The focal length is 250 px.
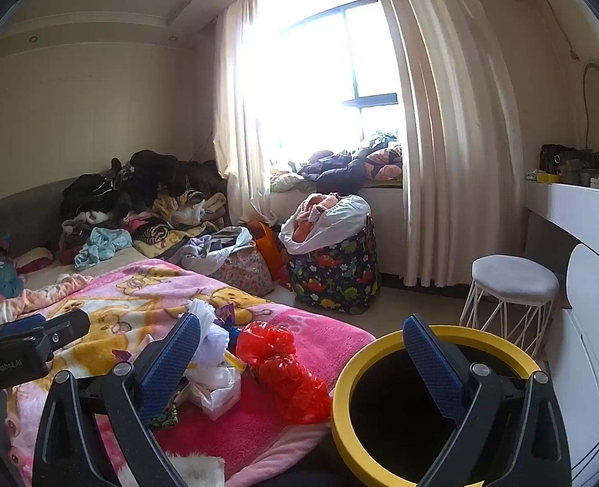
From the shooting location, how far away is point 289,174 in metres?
1.873

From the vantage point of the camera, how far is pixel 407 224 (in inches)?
49.50

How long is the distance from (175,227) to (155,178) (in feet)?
1.344

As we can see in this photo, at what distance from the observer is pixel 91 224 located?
4.077 feet

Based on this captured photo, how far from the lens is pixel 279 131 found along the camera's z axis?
7.995ft

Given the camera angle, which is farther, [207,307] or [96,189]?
[96,189]

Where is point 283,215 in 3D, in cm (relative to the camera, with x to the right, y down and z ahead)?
(-12.6, -21.8, 194.9)

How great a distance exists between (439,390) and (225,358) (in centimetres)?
27.7

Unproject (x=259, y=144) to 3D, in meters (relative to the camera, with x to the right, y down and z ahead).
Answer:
(-0.306, -0.745, 1.770)

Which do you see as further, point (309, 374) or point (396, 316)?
point (396, 316)

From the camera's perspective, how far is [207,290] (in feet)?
1.813

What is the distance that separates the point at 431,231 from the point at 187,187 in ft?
5.473

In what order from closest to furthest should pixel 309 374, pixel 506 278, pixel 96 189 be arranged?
pixel 309 374, pixel 506 278, pixel 96 189

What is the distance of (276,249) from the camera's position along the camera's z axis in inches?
72.52

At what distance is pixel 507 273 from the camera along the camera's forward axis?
60.2cm

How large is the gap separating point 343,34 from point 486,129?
1.890 meters

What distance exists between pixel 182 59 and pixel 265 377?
134.46 inches

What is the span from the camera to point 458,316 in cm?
109.7

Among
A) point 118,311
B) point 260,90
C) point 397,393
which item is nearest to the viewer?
point 397,393

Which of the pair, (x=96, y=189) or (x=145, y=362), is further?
(x=96, y=189)

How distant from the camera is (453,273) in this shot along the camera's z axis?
1.197 m

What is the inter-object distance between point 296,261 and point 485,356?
1140 millimetres

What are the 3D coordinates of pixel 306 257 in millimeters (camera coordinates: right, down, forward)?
(37, 72, 1295)
